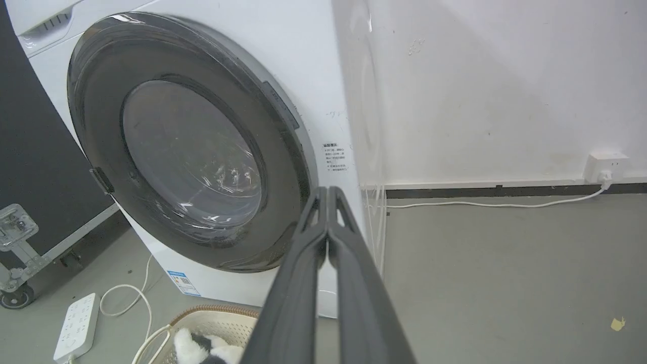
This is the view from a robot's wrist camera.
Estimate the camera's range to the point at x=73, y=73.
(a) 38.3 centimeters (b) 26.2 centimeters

a

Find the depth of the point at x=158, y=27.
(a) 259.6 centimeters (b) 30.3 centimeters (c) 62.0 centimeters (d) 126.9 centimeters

b

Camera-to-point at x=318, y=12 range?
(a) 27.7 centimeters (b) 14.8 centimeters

a

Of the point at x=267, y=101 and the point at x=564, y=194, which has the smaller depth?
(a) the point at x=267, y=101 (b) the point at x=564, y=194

a

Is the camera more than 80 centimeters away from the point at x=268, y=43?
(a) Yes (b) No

b

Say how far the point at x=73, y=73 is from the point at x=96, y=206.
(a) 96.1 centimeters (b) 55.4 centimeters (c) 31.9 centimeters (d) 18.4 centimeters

a

